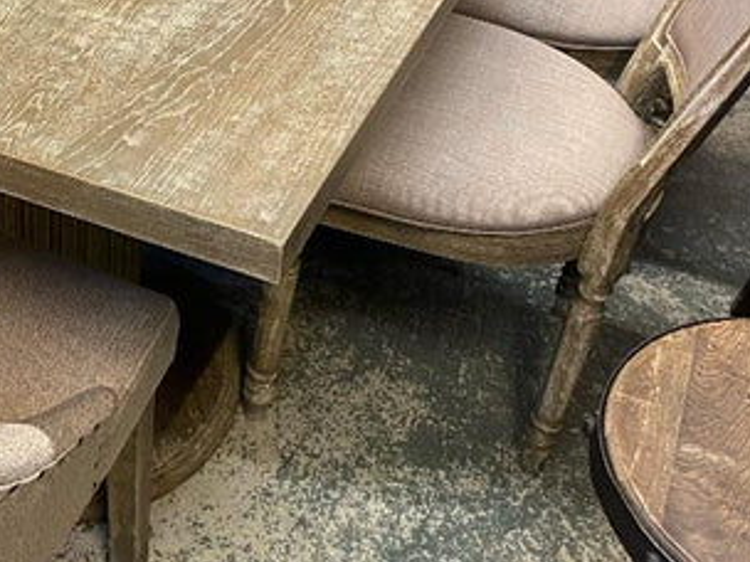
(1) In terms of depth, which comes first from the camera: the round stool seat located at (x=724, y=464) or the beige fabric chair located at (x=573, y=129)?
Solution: round stool seat
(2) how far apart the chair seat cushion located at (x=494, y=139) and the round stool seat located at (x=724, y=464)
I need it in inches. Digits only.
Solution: 29
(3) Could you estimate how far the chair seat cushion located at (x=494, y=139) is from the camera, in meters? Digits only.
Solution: 2.31
